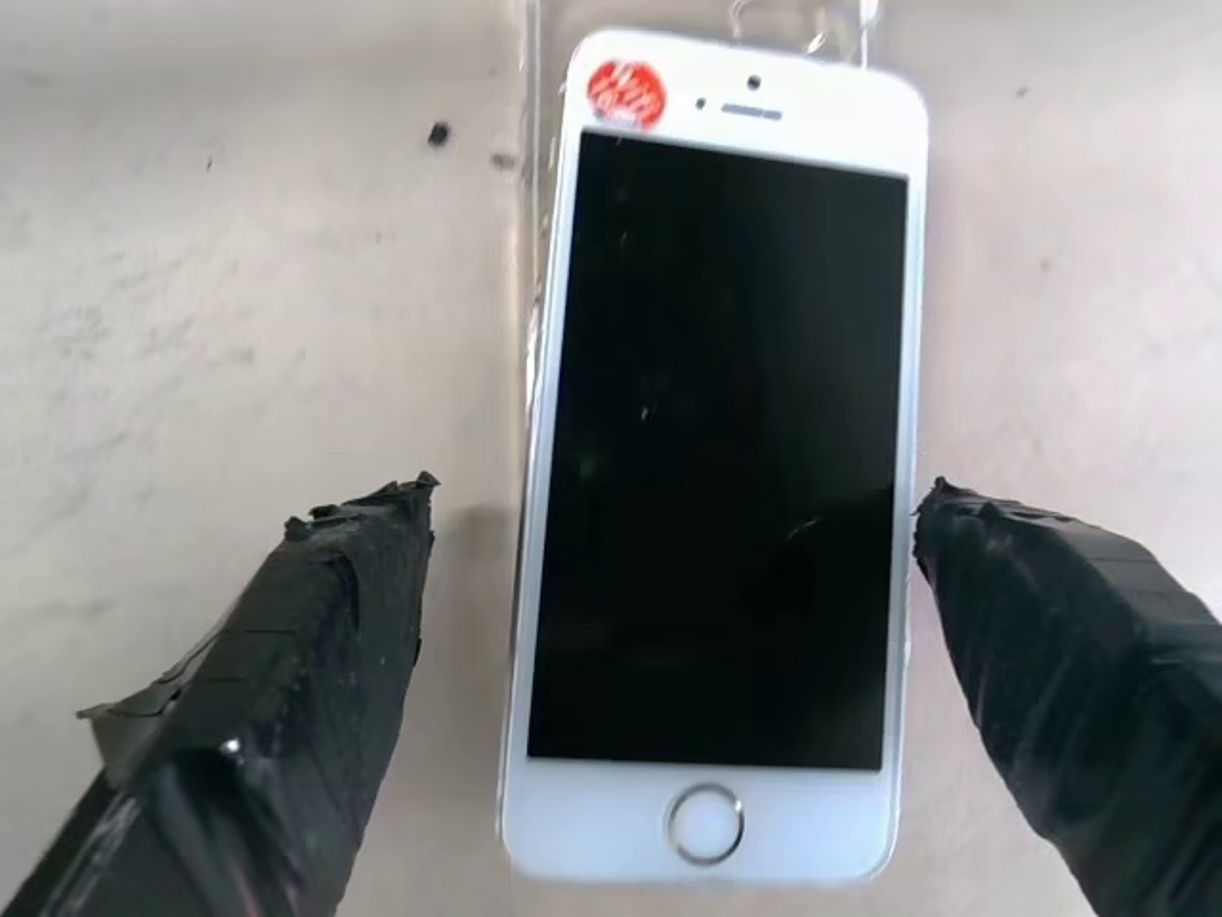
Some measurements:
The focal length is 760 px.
(1) Is it a mistake to think the white smartphone near (x=724, y=459) is larger in real life than the small red sticker near (x=623, y=92)?
(A) yes
(B) no
Solution: B
(2) Is it a mistake to try to cover the white smartphone near (x=724, y=459) with a cloth cut exactly to the outline of the small red sticker near (x=623, y=92)?
(A) no
(B) yes
Solution: B
